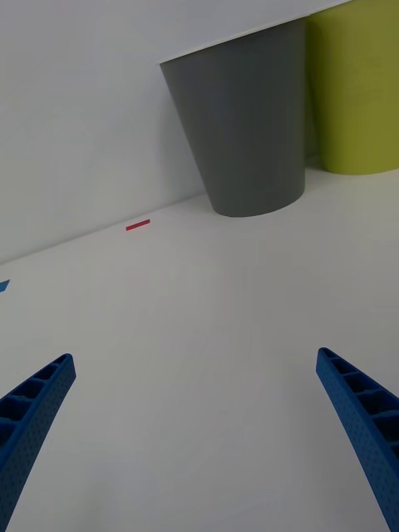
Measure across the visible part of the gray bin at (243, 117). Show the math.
Actual span ≈ 22.4 cm
Edges: (231, 41), (283, 206)
Apparent span = √((283 − 231)² + (206 − 41)²) = 173 px
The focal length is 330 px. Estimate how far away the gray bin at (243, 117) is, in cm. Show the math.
Depth = focal length × actual span ÷ apparent span = 330 × 22.4 ÷ 173 = 42.7 cm
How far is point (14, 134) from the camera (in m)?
0.517
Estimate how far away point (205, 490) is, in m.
0.195
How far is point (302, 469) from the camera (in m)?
0.191
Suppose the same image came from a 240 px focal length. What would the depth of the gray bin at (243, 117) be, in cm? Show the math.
Depth = focal length × actual span ÷ apparent span = 240 × 22.4 ÷ 173 = 31.1 cm
